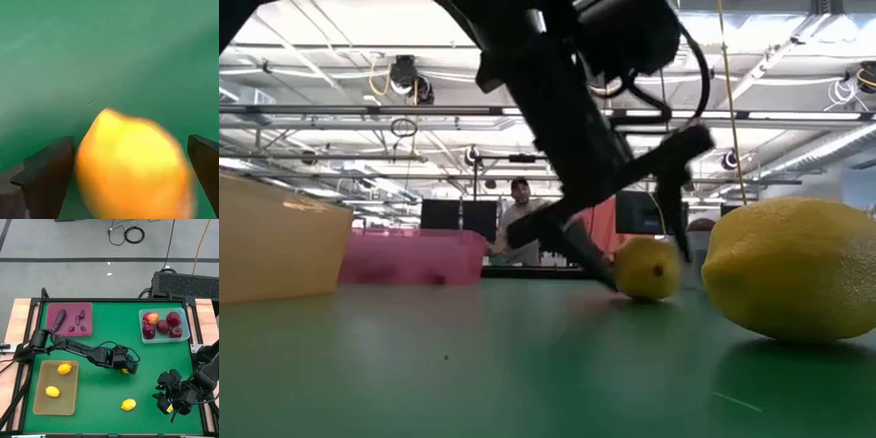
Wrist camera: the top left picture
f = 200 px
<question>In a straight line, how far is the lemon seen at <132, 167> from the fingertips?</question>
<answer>0.8 inches</answer>
